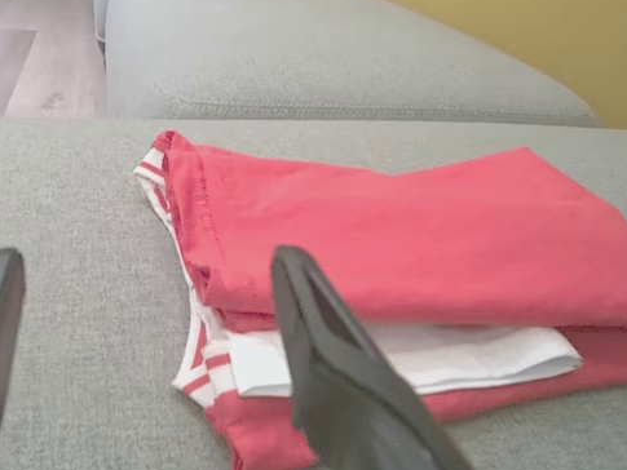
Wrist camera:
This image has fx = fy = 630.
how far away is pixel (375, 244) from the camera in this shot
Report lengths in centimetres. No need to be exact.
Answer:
27 centimetres
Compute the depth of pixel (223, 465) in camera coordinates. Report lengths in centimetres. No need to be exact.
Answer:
20 centimetres
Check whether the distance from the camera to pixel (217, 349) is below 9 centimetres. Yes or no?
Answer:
no
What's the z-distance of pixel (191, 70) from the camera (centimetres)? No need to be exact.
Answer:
71 centimetres
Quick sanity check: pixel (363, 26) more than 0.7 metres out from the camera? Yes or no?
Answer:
yes
